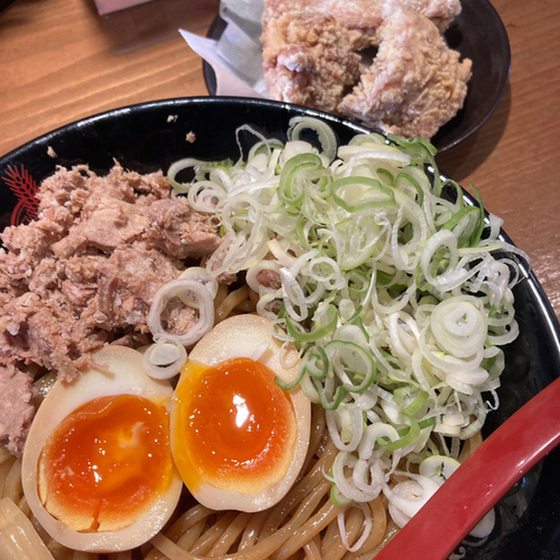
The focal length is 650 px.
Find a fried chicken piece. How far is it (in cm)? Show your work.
Position in the image: (409, 80)
Endpoints: (380, 130), (437, 31)
Apparent size = √((437 - 380)² + (130 - 31)²) = 114 px
Actual size ≈ 4.2 cm
Depth = focal length × actual size / apparent size = 650 × 4.2 / 114 = 23.9 cm
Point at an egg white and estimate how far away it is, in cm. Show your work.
Position in the image: (64, 403)
Endpoints: (94, 550), (101, 349)
Apparent size = √((101 - 94)² + (550 - 349)²) = 201 px
Actual size ≈ 5.4 cm
Depth = focal length × actual size / apparent size = 650 × 5.4 / 201 = 17.5 cm
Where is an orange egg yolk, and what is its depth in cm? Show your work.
Position in the image: (107, 463)
Endpoints: (56, 517), (159, 405)
Apparent size = √((159 - 56)² + (517 - 405)²) = 152 px
Actual size ≈ 4.1 cm
Depth = focal length × actual size / apparent size = 650 × 4.1 / 152 = 17.5 cm
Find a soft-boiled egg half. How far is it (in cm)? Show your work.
Position in the image: (102, 456)
Endpoints: (90, 550), (116, 346)
Apparent size = √((116 - 90)² + (550 - 346)²) = 206 px
Actual size ≈ 5.5 cm
Depth = focal length × actual size / apparent size = 650 × 5.5 / 206 = 17.4 cm
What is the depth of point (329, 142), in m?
0.206
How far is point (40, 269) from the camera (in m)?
0.183
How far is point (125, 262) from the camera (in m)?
0.181
